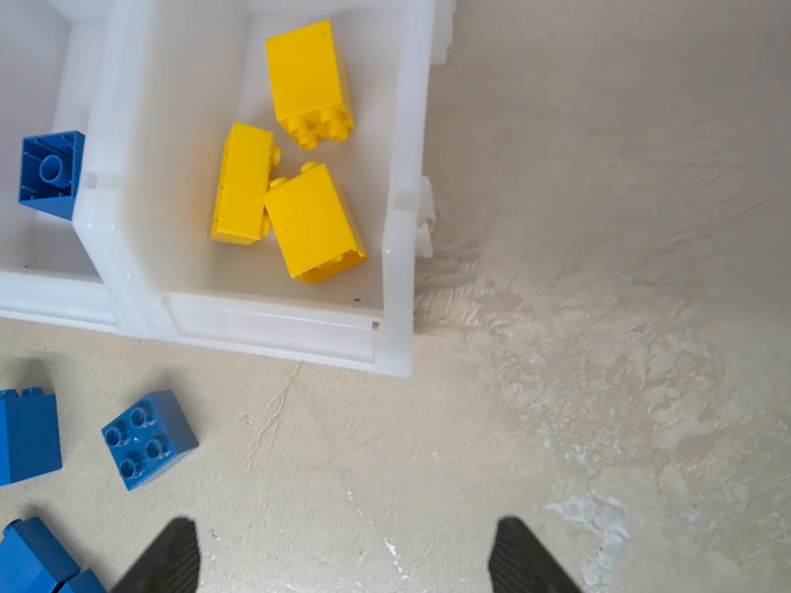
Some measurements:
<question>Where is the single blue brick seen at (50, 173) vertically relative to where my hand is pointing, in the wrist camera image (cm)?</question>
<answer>up 2.0 cm</answer>
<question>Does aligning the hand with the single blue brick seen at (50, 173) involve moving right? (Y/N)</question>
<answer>N</answer>
